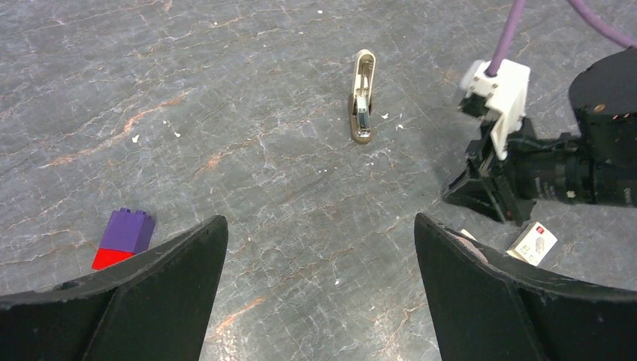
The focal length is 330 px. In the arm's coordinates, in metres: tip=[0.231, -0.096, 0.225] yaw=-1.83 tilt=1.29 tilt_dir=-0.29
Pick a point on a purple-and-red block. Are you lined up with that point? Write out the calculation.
Purple-and-red block: pixel (129, 229)
Spot straight below the gripper: (298, 279)
Gap right in the picture: about -0.167 m
Gap up in the picture: about 0.042 m
Picture right, in the arm's axes = (cos(yaw), sin(yaw)) = (cos(-1.83), sin(-1.83)) = (-0.256, -0.967)
Picture up, in the arm's axes = (-sin(yaw), cos(yaw)) = (0.967, -0.256)
Move = gap right * picture right + gap up * picture up = -0.167 * (-0.256, -0.967) + 0.042 * (0.967, -0.256) = (0.083, 0.151) m
Goal = tip + move = (0.231, -0.096) + (0.083, 0.151) = (0.314, 0.055) m
Distance to move = sqrt(0.083^2 + 0.151^2) = 0.172 m
Lined up (within 0.02 m)? 0.172 >= 0.02, so no
